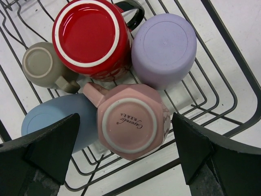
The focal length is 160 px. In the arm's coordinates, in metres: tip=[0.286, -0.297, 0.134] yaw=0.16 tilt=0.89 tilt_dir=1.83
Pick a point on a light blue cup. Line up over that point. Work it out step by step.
Light blue cup: at (49, 112)
Going straight down, the gripper lands at: (124, 125)
Gap right in the picture ≈ -0.069 m
Gap up in the picture ≈ 0.011 m
Picture right, in the arm's axes = (cos(yaw), sin(yaw)) = (cos(0.16), sin(0.16)) = (0.987, 0.159)
Picture up, in the arm's axes = (-sin(yaw), cos(yaw)) = (-0.159, 0.987)
Move = gap right × picture right + gap up × picture up = -0.069 × (0.987, 0.159) + 0.011 × (-0.159, 0.987) = (-0.070, 0.000) m
New position = tip + move = (0.286, -0.297) + (-0.070, 0.000) = (0.216, -0.297) m
Distance to move = √((-0.070)² + 0.000²) = 0.070 m
Lined up before moving (within 0.02 m)? 0.070 ≥ 0.02, so no
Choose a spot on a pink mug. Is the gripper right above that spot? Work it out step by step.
Pink mug: at (130, 122)
Going straight down, the gripper lands at: (124, 125)
Gap right in the picture ≈ 0.008 m
Gap up in the picture ≈ 0.004 m
Picture right, in the arm's axes = (cos(yaw), sin(yaw)) = (cos(0.16), sin(0.16)) = (0.987, 0.159)
Picture up, in the arm's axes = (-sin(yaw), cos(yaw)) = (-0.159, 0.987)
Move = gap right × picture right + gap up × picture up = 0.008 × (0.987, 0.159) + 0.004 × (-0.159, 0.987) = (0.007, 0.005) m
New position = tip + move = (0.286, -0.297) + (0.007, 0.005) = (0.293, -0.292) m
Distance to move = √(0.007² + 0.005²) = 0.009 m
Lined up (within 0.02 m)? 0.009 < 0.02, so yes
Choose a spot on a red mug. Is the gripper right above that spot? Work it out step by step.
Red mug: at (87, 34)
Going straight down, the gripper lands at: (124, 125)
Gap right in the picture ≈ -0.041 m
Gap up in the picture ≈ 0.091 m
Picture right, in the arm's axes = (cos(yaw), sin(yaw)) = (cos(0.16), sin(0.16)) = (0.987, 0.159)
Picture up, in the arm's axes = (-sin(yaw), cos(yaw)) = (-0.159, 0.987)
Move = gap right × picture right + gap up × picture up = -0.041 × (0.987, 0.159) + 0.091 × (-0.159, 0.987) = (-0.055, 0.083) m
New position = tip + move = (0.286, -0.297) + (-0.055, 0.083) = (0.231, -0.214) m
Distance to move = √((-0.055)² + 0.083²) = 0.100 m
Lined up (within 0.02 m)? 0.100 ≥ 0.02, so no
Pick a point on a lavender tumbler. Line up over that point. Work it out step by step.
Lavender tumbler: at (165, 47)
Going straight down, the gripper lands at: (124, 125)
Gap right in the picture ≈ 0.036 m
Gap up in the picture ≈ 0.067 m
Picture right, in the arm's axes = (cos(yaw), sin(yaw)) = (cos(0.16), sin(0.16)) = (0.987, 0.159)
Picture up, in the arm's axes = (-sin(yaw), cos(yaw)) = (-0.159, 0.987)
Move = gap right × picture right + gap up × picture up = 0.036 × (0.987, 0.159) + 0.067 × (-0.159, 0.987) = (0.025, 0.072) m
New position = tip + move = (0.286, -0.297) + (0.025, 0.072) = (0.311, -0.225) m
Distance to move = √(0.025² + 0.072²) = 0.076 m
Lined up before moving (within 0.02 m)? 0.076 ≥ 0.02, so no
